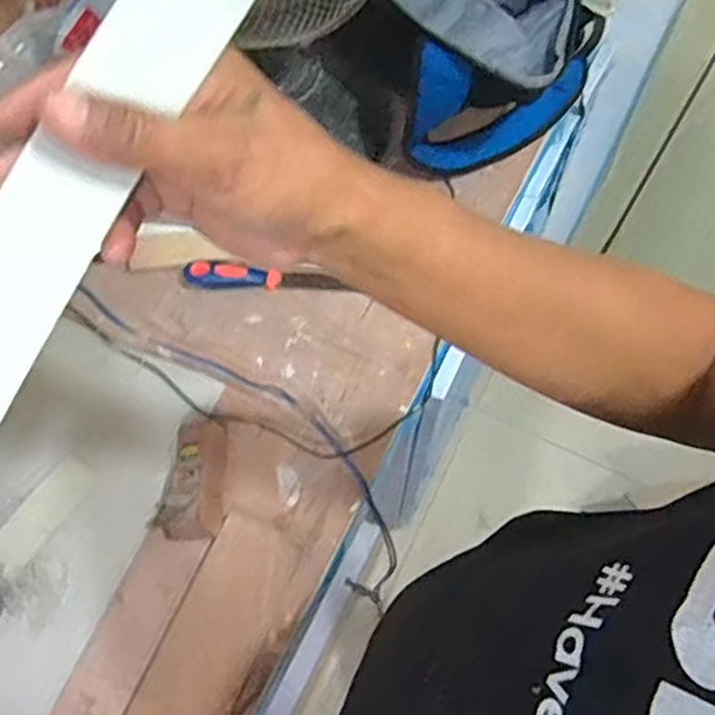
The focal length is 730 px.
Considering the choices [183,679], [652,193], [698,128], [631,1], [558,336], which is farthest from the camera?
[652,193]

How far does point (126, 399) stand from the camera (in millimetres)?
774

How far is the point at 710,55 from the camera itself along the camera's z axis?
1.029m

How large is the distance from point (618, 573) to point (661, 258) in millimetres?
1196

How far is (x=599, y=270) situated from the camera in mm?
373

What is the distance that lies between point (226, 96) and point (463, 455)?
1.326m

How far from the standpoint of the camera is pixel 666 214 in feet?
4.270

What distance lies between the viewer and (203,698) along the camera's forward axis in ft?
2.082

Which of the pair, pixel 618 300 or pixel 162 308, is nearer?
pixel 618 300

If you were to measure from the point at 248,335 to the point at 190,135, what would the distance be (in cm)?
53.9

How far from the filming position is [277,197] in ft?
0.942

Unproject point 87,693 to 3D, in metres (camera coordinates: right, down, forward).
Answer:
(-0.241, 0.299, 0.646)

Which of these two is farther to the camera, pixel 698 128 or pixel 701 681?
pixel 698 128

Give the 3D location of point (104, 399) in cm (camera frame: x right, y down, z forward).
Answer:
(-26.8, 4.5, 76.8)

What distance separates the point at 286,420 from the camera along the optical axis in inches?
29.67

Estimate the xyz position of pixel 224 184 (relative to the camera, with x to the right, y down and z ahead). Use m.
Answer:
(-0.051, -0.066, 0.277)

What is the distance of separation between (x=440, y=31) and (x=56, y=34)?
40.4 centimetres

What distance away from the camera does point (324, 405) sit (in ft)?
2.506

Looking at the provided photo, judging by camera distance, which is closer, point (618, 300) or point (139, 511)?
point (618, 300)

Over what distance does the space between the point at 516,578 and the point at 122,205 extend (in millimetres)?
381

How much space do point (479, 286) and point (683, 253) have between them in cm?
114.4

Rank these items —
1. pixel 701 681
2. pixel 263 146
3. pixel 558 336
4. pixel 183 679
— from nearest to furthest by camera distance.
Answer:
1. pixel 701 681
2. pixel 263 146
3. pixel 558 336
4. pixel 183 679

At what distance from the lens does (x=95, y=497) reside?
28.23 inches
